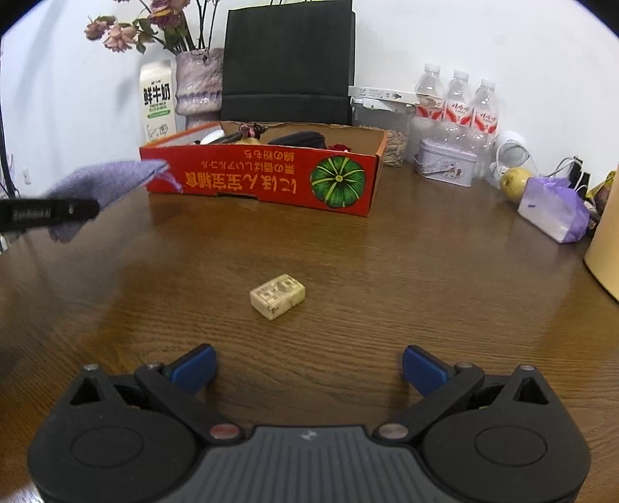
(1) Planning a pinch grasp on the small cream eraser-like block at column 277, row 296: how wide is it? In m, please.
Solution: 0.024m.
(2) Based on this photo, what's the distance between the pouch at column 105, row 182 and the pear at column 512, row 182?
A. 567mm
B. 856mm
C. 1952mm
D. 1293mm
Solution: A.
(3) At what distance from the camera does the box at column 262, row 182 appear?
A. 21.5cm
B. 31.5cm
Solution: B.
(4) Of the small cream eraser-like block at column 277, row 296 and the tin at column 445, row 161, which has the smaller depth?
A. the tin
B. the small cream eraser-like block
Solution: B.
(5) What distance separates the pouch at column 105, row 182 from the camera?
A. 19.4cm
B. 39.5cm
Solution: A.
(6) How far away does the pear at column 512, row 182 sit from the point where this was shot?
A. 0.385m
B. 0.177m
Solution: A.
